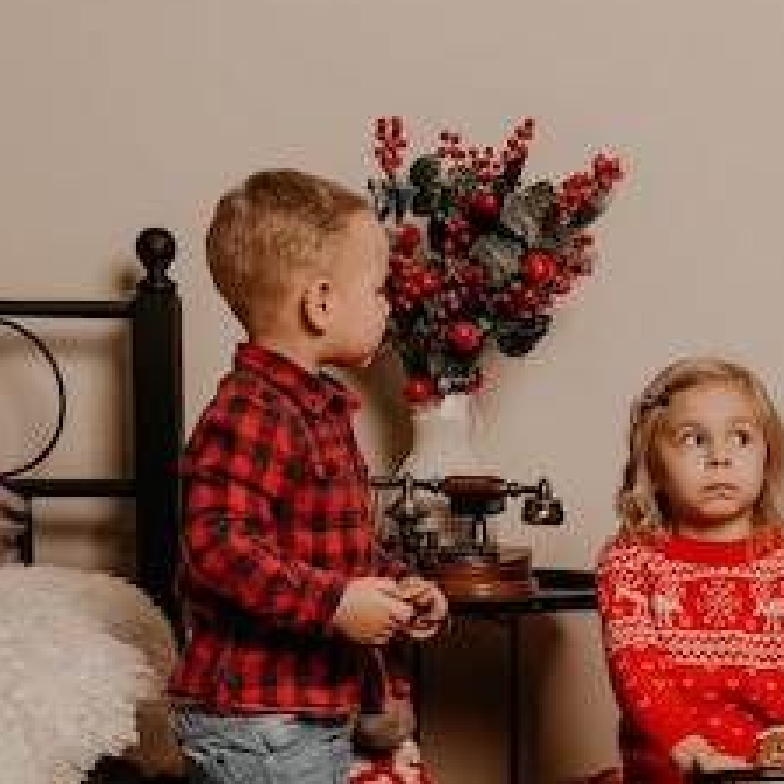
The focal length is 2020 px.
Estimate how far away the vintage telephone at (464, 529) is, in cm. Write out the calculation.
Opposite edges: (376, 519), (564, 523)
Real size across the line of sight ≈ 25.4 cm
Size in pixels = sqrt((564 - 376)^2 + (523 - 519)^2) = 188 px
Distance from the camera = focal length * real size / size in pixels = 2020 * 25.4 / 188 = 272.9 cm
